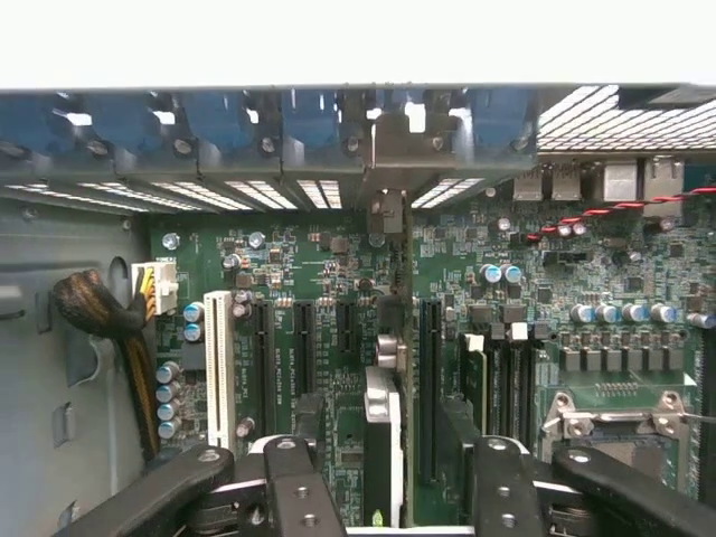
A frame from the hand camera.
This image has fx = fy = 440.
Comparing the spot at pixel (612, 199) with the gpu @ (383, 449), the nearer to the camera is the gpu @ (383, 449).
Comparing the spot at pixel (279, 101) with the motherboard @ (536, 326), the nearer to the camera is the spot at pixel (279, 101).
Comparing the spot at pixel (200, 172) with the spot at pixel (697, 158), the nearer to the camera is the spot at pixel (200, 172).
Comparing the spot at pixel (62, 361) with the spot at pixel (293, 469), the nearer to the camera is the spot at pixel (293, 469).
